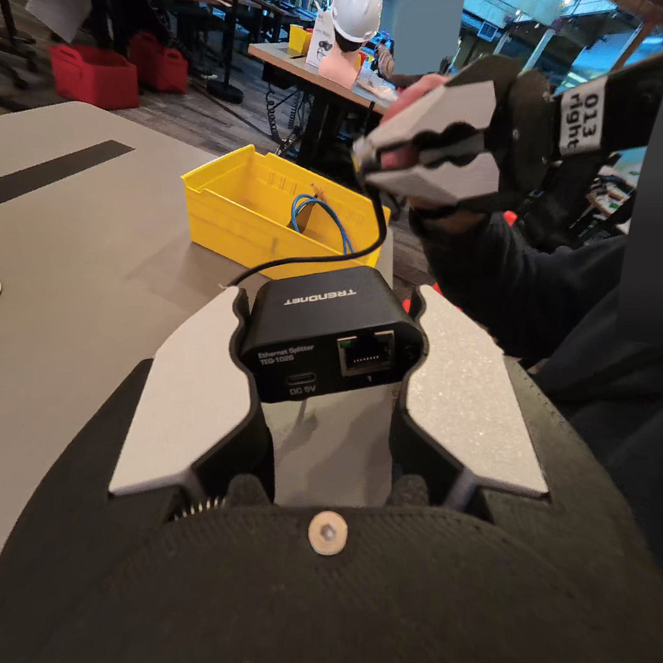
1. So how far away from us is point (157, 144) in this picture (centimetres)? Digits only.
65.3
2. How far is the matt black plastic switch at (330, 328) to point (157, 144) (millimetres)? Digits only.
784
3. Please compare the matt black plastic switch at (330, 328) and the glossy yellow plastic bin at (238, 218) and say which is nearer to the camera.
matt black plastic switch
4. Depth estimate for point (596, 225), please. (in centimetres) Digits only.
210.0
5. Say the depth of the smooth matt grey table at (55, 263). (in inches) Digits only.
14.8
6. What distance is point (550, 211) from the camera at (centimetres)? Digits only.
219.8
